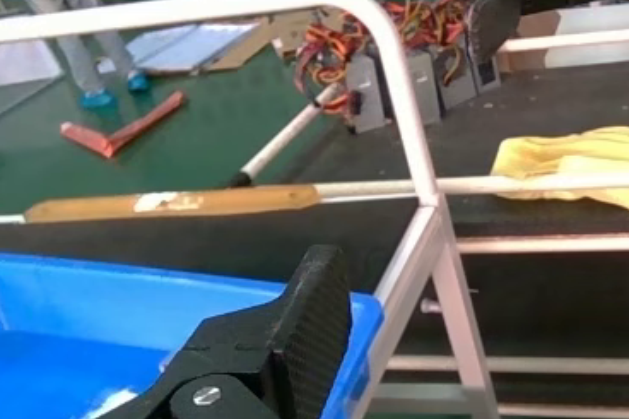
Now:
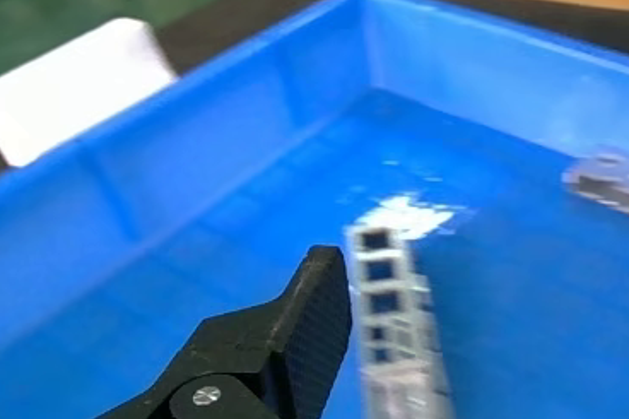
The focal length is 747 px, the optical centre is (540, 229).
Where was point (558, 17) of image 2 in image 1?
[185, 231]
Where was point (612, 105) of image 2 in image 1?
[185, 309]
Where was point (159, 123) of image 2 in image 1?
out of view
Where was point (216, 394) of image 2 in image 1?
on the gripper
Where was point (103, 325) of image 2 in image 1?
out of view
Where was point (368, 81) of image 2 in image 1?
out of view
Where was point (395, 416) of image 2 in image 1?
out of view
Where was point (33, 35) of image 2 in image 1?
out of view
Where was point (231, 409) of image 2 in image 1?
on the gripper
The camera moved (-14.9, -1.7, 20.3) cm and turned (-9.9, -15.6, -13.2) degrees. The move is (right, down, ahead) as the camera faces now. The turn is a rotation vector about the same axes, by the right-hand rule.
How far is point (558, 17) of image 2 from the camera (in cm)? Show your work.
Match in image 1: (185, 231)
Lens distortion: small
Corrected for the turn = (185, 231) rotated by (9.9, 15.6, 13.2) degrees = (427, 52)
Shift in x = 427 − 558 = -131 px
Pixels from centre = 427 − 540 = -113 px
Depth = (focal length × move right − pixels from centre × move ahead) ÷ shift = (747 × (-14.9) − (-113) × 20.3) ÷ (-131) = (-11130.3 − (-2293.9)) ÷ (-131) = -8836.4 ÷ (-131) = 67.5 cm
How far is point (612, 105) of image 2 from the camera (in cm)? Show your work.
Match in image 1: (185, 309)
Lens distortion: small
Corrected for the turn = (185, 309) rotated by (9.9, 15.6, 13.2) degrees = (415, 124)
Shift in x = 415 − 612 = -197 px
Pixels from centre = 415 − 540 = -125 px
Depth = (focal length × move right − pixels from centre × move ahead) ÷ shift = (747 × (-14.9) − (-125) × 20.3) ÷ (-197) = (-11130.3 − (-2537.5)) ÷ (-197) = -8592.8 ÷ (-197) = 43.6 cm
